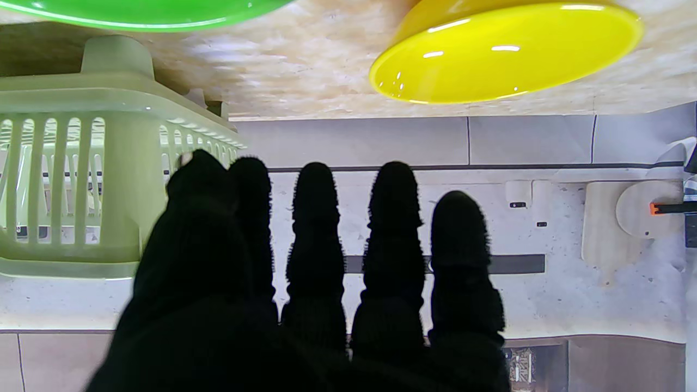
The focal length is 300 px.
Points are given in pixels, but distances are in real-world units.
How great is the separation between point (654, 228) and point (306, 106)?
654 mm

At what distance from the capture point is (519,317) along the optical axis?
567 millimetres

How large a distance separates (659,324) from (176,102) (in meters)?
0.868

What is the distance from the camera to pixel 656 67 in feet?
0.971

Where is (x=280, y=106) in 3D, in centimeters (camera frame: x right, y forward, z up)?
(-7.8, 45.0, 14.6)

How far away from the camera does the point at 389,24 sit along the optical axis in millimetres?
225

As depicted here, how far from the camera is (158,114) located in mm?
248

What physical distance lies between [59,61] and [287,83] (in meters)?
0.224

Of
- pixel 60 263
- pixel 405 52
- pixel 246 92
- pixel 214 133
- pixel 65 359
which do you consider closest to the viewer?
pixel 405 52

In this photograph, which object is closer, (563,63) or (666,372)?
(563,63)

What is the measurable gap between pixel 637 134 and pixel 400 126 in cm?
42.7

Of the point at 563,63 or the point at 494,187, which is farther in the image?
the point at 494,187

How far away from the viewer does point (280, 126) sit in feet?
1.884

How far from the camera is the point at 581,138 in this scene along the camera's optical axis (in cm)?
54.9

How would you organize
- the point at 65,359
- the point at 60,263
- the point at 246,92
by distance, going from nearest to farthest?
the point at 60,263
the point at 246,92
the point at 65,359

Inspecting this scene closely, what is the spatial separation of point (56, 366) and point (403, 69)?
0.879m

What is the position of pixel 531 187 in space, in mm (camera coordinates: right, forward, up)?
(377, 559, 30)

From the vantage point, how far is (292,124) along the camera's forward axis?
0.572 metres

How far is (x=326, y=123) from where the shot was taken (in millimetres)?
568

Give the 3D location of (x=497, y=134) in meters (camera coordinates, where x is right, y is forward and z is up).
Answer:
(0.311, 0.555, 0.128)

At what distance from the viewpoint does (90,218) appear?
22.8 centimetres

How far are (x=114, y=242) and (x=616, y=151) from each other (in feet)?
2.539
